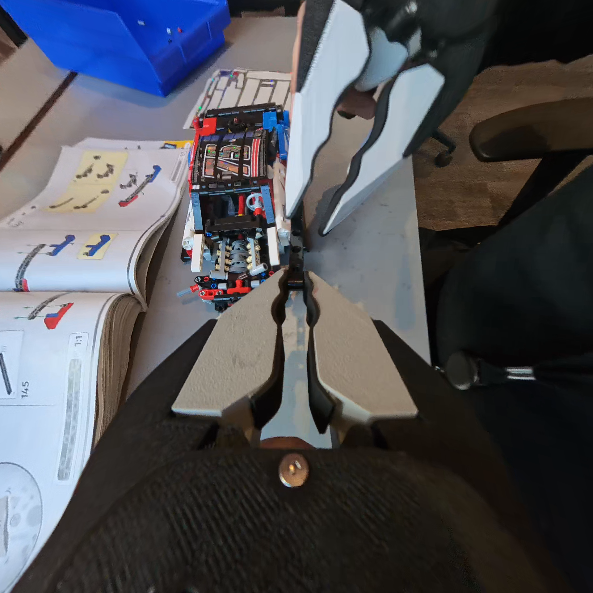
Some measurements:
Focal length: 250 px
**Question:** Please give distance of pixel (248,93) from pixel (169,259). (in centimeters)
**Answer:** 31.9cm

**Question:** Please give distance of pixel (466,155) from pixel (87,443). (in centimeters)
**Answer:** 167.5cm

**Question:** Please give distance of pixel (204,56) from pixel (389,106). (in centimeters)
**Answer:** 48.8cm

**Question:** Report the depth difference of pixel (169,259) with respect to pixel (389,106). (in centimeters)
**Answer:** 15.0cm

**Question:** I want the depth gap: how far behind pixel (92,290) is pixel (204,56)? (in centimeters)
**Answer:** 19.1cm

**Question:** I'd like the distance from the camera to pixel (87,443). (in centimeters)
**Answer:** 18.9cm

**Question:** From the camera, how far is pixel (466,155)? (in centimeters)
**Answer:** 124.6cm

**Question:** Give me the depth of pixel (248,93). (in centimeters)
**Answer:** 40.5cm

